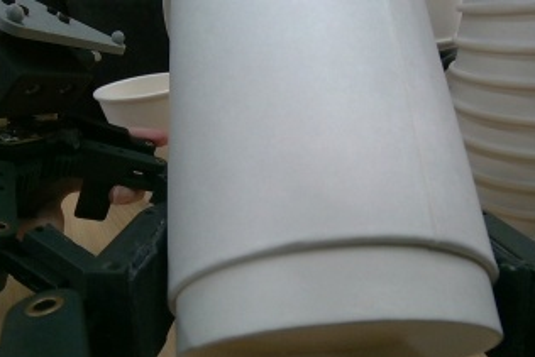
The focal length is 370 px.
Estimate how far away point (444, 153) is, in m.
0.07
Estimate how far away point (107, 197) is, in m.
0.22
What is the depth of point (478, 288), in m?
0.06
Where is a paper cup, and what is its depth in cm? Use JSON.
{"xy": [332, 271], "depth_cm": 5.6}
